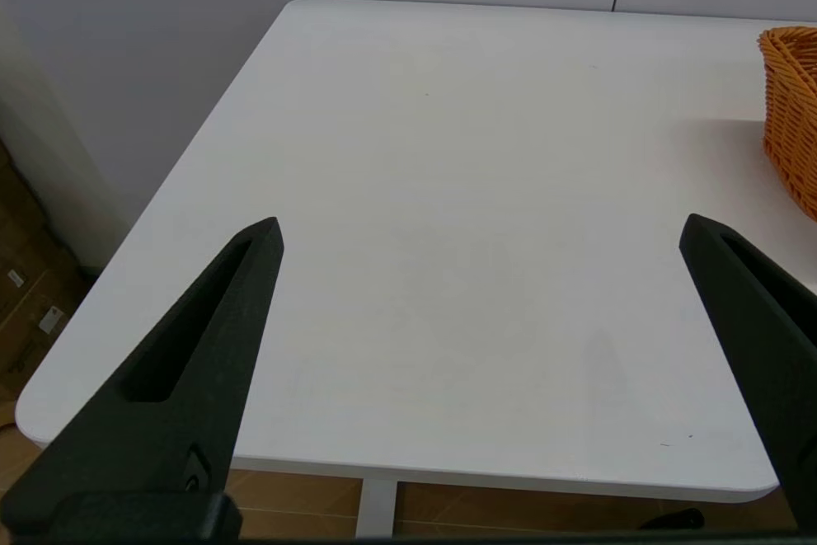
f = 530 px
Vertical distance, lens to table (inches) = 10.9
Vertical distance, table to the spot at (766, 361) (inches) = 7.9
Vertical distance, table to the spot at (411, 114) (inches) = 0.0
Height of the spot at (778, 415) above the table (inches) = 7.7
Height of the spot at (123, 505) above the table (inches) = 8.4
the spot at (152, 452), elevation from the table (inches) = 8.3
